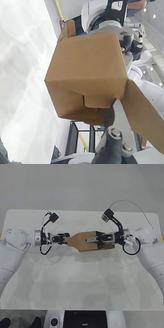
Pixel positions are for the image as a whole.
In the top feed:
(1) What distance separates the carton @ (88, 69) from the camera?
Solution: 12.6cm
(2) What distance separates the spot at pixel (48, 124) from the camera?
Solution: 41.0cm
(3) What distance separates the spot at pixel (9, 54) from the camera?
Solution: 26.5cm
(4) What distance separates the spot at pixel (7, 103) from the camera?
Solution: 23.3cm
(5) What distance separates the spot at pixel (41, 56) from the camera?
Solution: 42.7cm
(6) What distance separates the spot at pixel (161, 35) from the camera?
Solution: 526.0cm
